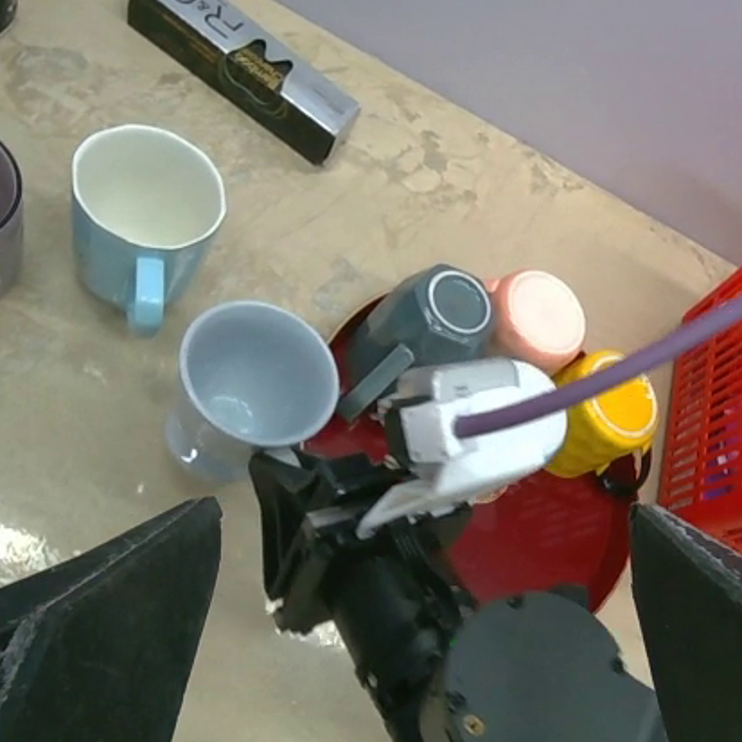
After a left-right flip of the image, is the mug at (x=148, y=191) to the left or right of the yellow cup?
Right.
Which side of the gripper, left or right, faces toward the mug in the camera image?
Left.
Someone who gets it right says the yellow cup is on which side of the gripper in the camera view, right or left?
Right.
